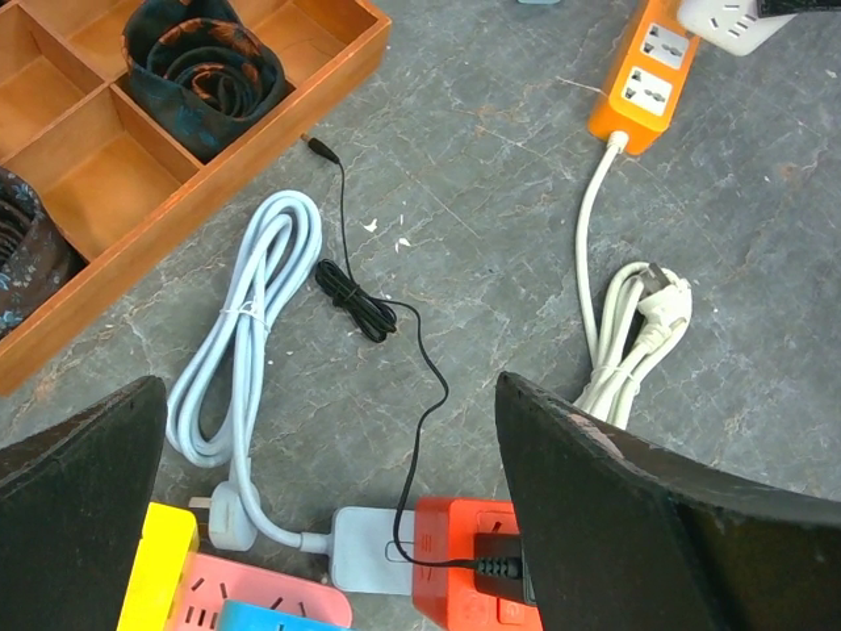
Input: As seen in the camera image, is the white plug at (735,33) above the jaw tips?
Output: yes
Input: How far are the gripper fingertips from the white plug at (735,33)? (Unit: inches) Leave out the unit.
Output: 16.1
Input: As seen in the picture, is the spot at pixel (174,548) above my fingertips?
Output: no
